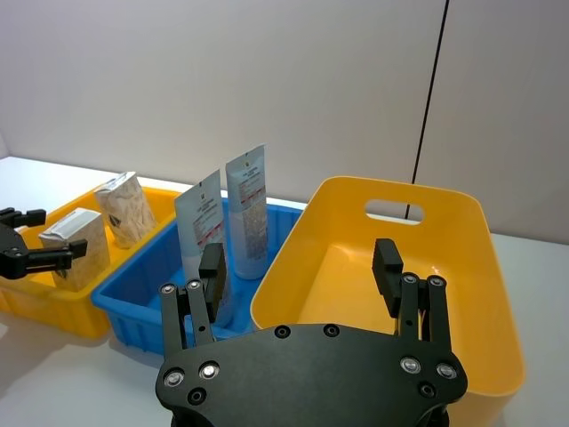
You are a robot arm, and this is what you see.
Tell me the distance from the viewpoint to pixel (554, 14). Round it.
=> around 17 inches
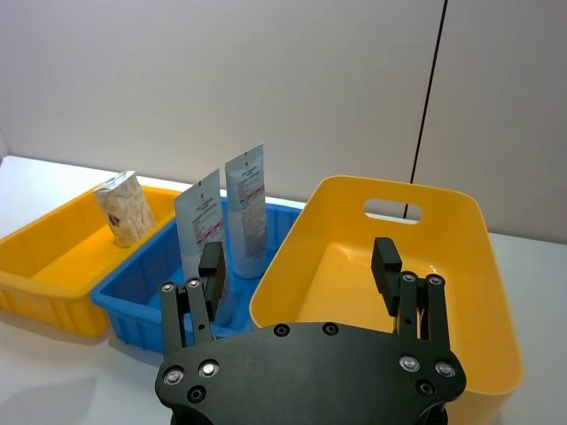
Tell me the distance from the viewpoint to pixel (207, 189). Round it.
=> around 13 inches
